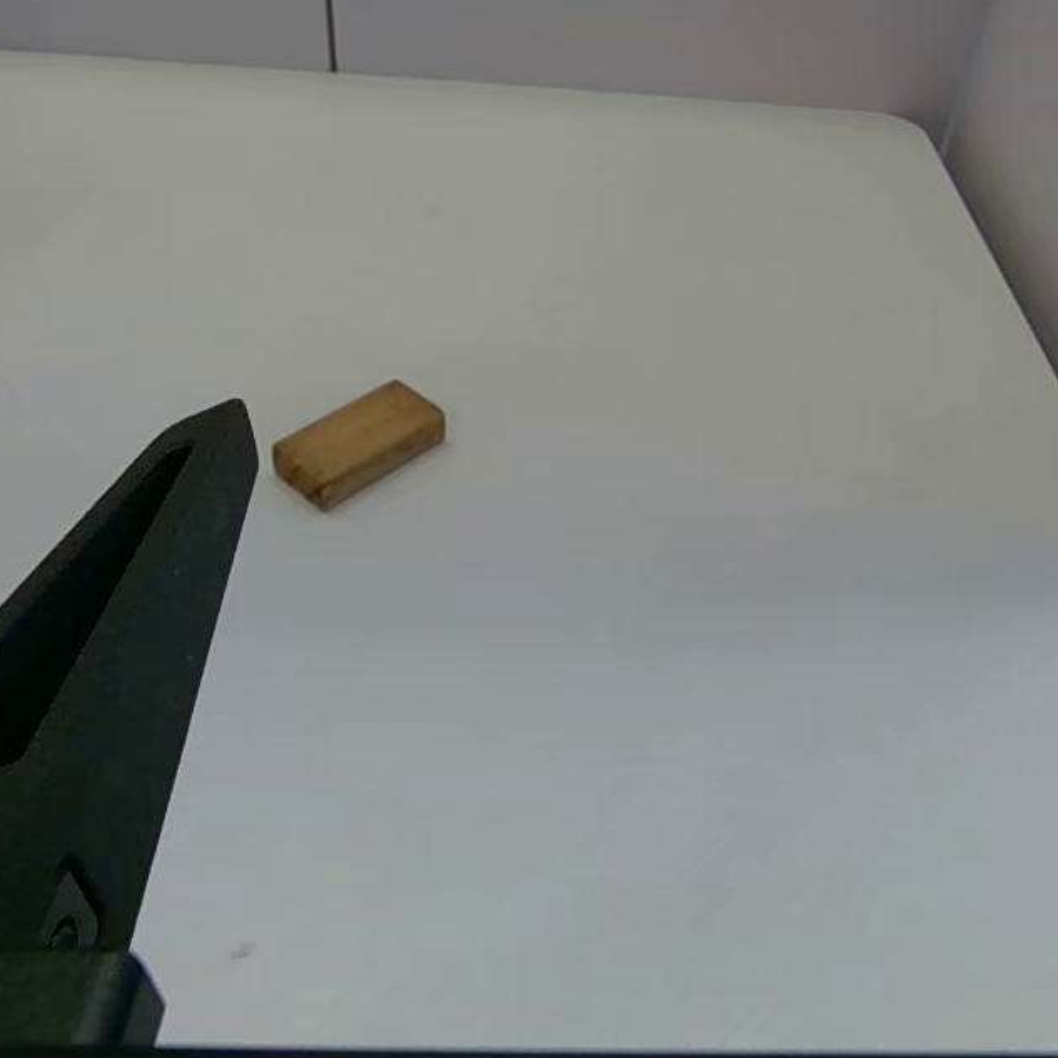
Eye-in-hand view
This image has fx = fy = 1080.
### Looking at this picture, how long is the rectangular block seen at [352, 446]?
6.3 cm

